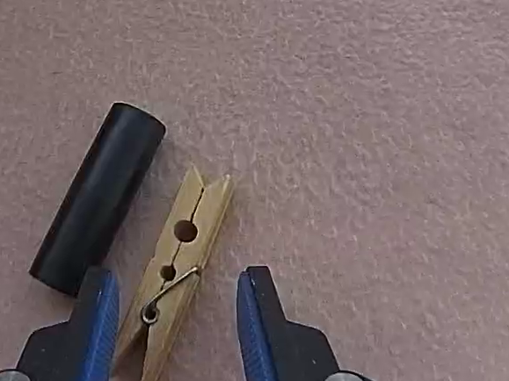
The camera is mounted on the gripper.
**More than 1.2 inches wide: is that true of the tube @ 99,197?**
nope

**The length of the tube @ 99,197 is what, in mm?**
52 millimetres

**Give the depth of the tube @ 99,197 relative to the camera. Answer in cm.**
13.8 centimetres

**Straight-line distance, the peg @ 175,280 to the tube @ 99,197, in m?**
0.029 metres

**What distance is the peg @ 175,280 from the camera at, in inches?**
5.1 inches

